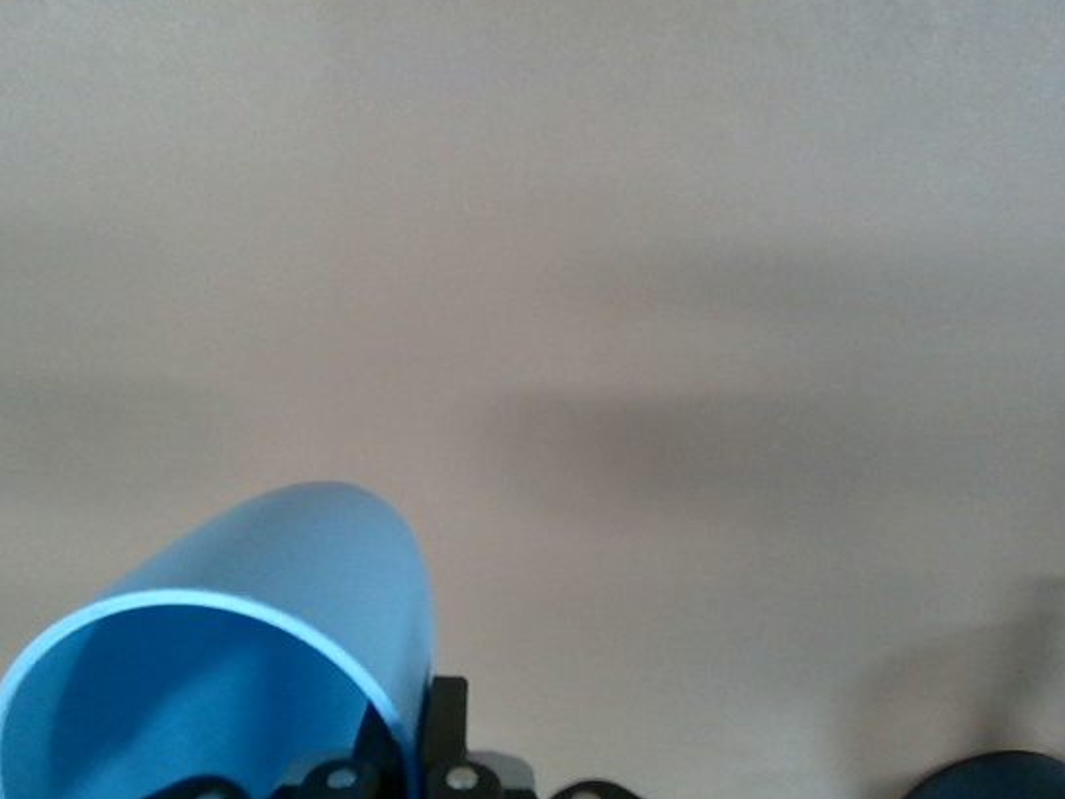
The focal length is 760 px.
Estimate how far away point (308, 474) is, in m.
0.451
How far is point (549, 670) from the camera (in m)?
0.511
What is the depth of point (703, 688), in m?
0.516
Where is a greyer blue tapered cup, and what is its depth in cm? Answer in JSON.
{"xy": [237, 658], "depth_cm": 21.2}
